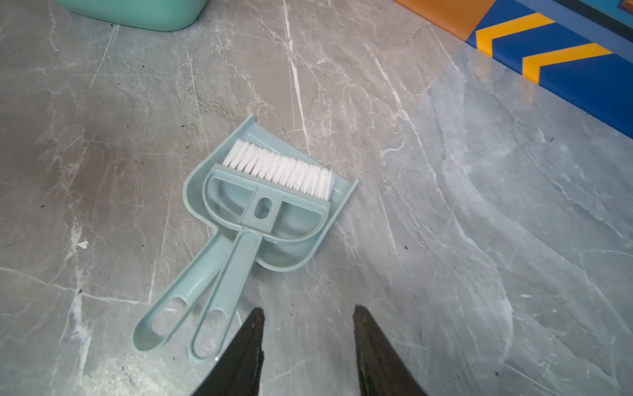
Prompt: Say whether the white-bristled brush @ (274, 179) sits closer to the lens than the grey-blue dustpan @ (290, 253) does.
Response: no

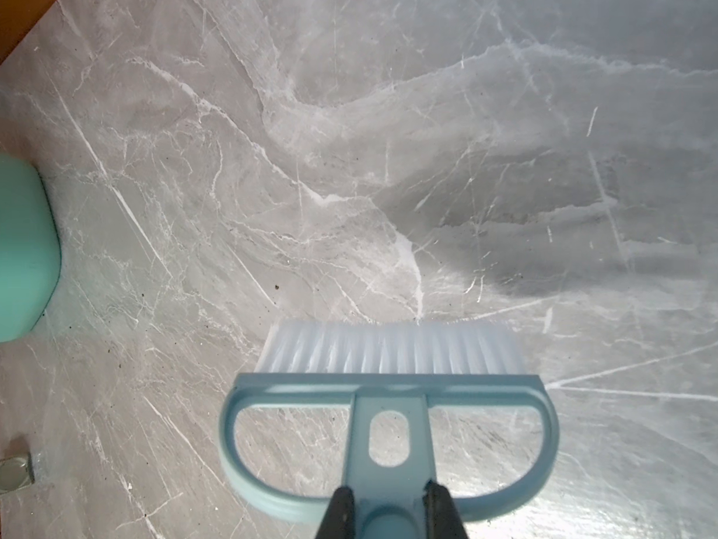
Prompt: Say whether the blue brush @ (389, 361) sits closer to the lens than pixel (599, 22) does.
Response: yes

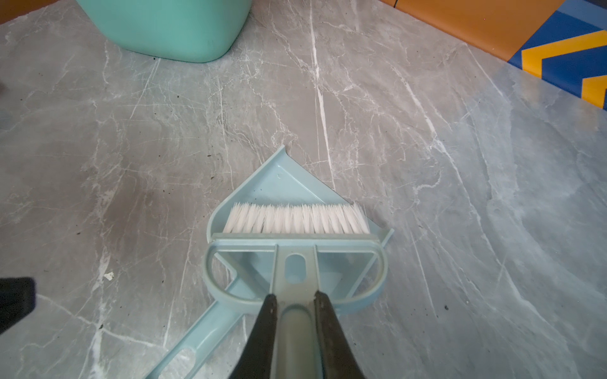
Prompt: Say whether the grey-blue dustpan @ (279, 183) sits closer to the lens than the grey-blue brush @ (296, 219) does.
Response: no

